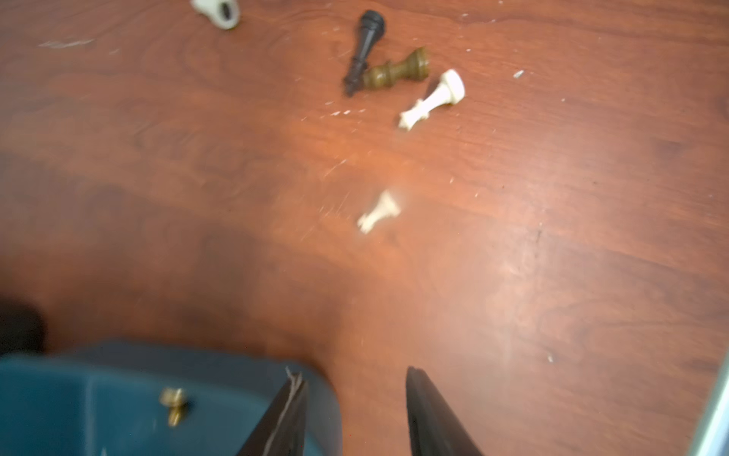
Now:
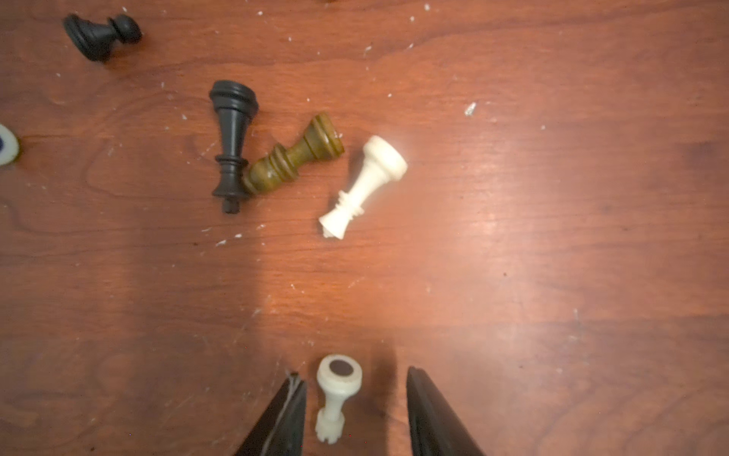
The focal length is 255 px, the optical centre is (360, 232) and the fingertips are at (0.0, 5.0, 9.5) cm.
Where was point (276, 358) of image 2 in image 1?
[347, 192]
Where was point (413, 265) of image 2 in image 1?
[447, 163]
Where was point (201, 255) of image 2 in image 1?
[321, 118]
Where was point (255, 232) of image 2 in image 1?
[357, 113]
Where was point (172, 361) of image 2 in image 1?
[287, 175]
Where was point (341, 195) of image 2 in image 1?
[418, 102]
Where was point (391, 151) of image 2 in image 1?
[459, 81]
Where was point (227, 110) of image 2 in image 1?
[367, 29]
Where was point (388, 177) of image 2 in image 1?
[450, 98]
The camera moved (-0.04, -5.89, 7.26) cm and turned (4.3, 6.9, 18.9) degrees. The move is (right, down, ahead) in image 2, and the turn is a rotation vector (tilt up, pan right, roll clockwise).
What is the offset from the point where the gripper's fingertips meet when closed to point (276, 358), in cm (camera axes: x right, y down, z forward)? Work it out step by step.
In image 1: (347, 192)
Lens distortion: small, but non-square pixels can throw off triangulation
Depth by eye ~ 11.6 cm
Right of the camera ~ -3.8 cm
Down from the camera ~ 5.4 cm
Offset = (right, down, depth) - fingertips = (-3.8, 5.4, 11.6) - (0.0, 5.0, 9.5) = (-3.8, 0.4, 2.1) cm
Is that point where the fingertips would close? no
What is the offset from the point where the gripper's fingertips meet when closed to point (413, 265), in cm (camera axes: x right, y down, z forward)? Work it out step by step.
In image 1: (447, 163)
Lens distortion: small, but non-square pixels can throw off triangulation
Depth by eye ~ 11.3 cm
Right of the camera = (x - centre x) * depth / focal length = (413 - 360) * 11.3 / 255 = 2.3 cm
Down from the camera = (y - centre y) * depth / focal length = (265 - 232) * 11.3 / 255 = 1.5 cm
Offset = (right, down, depth) - fingertips = (2.3, 1.5, 11.3) - (0.0, 5.0, 9.5) = (2.3, -3.5, 1.8) cm
Is that point where the fingertips would close? no
